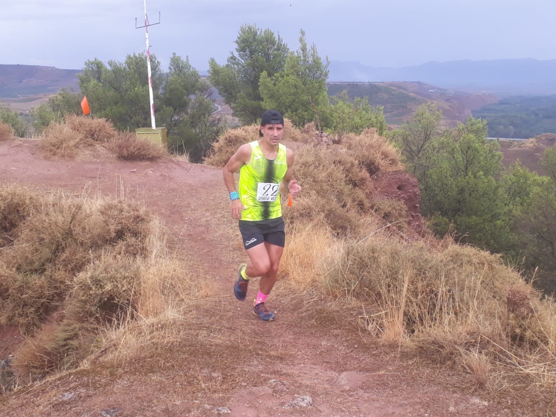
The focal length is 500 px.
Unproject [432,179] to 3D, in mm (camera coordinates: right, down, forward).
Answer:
(5787, -1079, 18541)

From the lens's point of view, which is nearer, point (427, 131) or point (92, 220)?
point (92, 220)

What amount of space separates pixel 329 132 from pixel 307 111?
4974 mm

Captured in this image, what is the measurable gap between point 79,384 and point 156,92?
2319cm

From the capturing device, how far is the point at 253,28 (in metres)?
25.2

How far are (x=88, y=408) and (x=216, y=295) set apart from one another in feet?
7.36

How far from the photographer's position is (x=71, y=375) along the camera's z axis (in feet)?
10.9

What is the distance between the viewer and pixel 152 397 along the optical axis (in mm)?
2948

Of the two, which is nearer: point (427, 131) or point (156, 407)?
point (156, 407)

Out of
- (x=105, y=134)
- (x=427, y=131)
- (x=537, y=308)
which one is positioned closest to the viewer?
(x=537, y=308)

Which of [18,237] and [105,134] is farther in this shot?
[105,134]

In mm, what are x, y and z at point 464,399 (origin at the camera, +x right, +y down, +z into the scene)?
(1119, 1148, 2979)

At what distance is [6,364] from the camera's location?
4335mm

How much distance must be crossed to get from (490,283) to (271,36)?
74.1ft

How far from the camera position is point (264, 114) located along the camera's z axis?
3977 mm

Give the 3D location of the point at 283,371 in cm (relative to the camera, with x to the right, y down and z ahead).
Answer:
(4, 111, 336)

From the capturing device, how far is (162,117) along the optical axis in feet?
77.8

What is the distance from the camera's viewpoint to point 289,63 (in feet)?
70.7

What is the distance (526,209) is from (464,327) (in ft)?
61.5

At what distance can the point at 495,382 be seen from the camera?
3.15 metres

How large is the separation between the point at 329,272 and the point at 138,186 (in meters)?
5.45

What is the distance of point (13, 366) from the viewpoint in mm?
4053

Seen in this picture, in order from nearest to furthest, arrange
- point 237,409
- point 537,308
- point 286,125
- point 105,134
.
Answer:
point 237,409 → point 537,308 → point 105,134 → point 286,125
